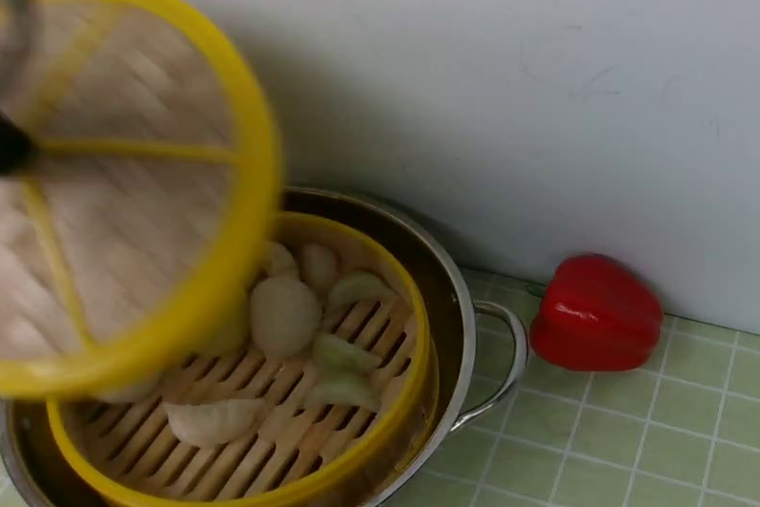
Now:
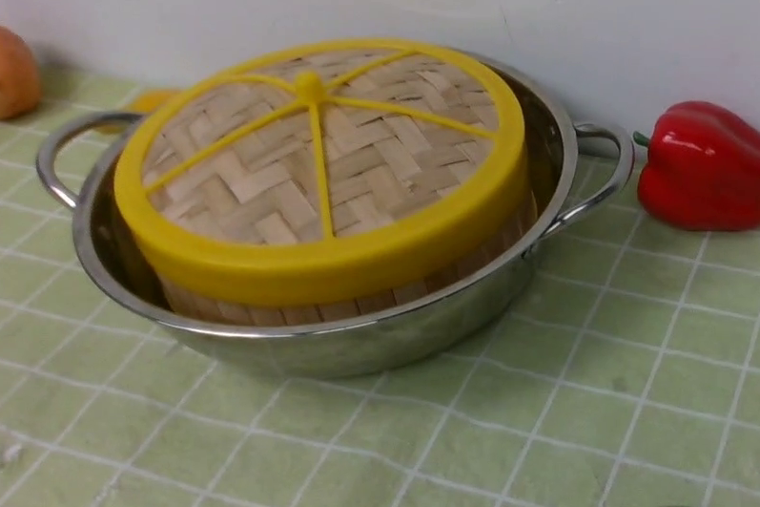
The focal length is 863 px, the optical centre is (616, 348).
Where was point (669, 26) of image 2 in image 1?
[557, 194]
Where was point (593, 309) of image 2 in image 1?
[488, 460]
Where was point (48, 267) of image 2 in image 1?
out of view
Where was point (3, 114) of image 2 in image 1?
out of view
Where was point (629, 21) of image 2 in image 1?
[520, 186]
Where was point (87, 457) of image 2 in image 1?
out of view
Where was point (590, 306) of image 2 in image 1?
[486, 455]
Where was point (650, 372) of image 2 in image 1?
out of view
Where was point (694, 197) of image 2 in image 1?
[579, 352]
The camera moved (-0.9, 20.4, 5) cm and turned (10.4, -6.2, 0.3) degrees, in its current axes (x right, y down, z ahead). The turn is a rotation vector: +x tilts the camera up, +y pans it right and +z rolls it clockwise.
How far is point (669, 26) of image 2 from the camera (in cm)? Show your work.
Same point in image 1: (557, 194)
Lens distortion: small
Without the rotation = (557, 194) rotated by (-10.4, 6.2, -0.3) degrees = (651, 353)
Shift in y = 353 − 26 = 327 px
Pixels from centre = 353 − 348 = 5 px
Depth = (focal length × move down − pixels from centre × move ahead) ÷ shift = (863 × 20.4 − 5 × 5) ÷ 327 = (17605.2 − 25) ÷ 327 = 17580.2 ÷ 327 = 53.8 cm
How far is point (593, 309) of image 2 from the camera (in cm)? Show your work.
Same point in image 1: (488, 460)
Lens distortion: small
Without the rotation = (488, 460) rotated by (-10.4, 6.2, -0.3) degrees = (580, 624)
Shift in y = 624 − 309 = 315 px
Pixels from centre = 624 − 348 = 276 px
Depth = (focal length × move down − pixels from centre × move ahead) ÷ shift = (863 × 20.4 − 276 × 5) ÷ 315 = (17605.2 − 1380) ÷ 315 = 16225.2 ÷ 315 = 51.5 cm
